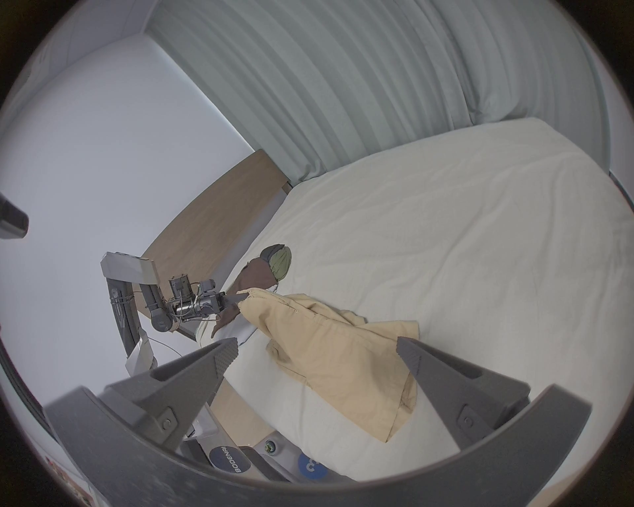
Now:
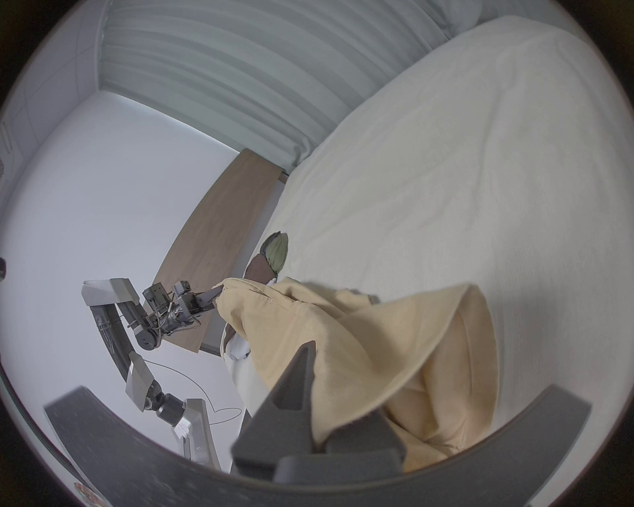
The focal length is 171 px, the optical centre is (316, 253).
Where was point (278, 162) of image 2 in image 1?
[286, 172]
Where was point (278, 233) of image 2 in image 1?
[283, 245]
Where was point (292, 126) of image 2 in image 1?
[310, 146]
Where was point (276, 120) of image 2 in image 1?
[298, 136]
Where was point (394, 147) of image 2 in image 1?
[396, 220]
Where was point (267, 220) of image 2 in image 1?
[264, 224]
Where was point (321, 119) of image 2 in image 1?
[338, 150]
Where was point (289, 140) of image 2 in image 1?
[304, 157]
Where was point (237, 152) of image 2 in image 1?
[252, 149]
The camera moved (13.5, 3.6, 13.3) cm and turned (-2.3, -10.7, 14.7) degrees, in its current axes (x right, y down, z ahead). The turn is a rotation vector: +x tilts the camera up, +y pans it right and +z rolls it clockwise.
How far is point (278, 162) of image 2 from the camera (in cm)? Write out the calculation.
In image 1: (286, 172)
Lens distortion: too large to triangulate
Depth: about 129.8 cm
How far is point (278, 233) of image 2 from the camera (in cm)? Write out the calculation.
In image 1: (283, 245)
Lens distortion: small
Without the rotation = (283, 245) rotated by (2.3, 10.7, -14.7) degrees = (313, 243)
Parallax in x = 313 - 278 = 35 px
Pixels from centre = 313 - 316 = -3 px
Depth = (focal length * move right - pixels from centre * move ahead) / parallax = (171 * 13.5 - (-3) * 13.3) / 35 = (2308.5 - (-39.9)) / 35 = 2348.4 / 35 = 67.1 cm
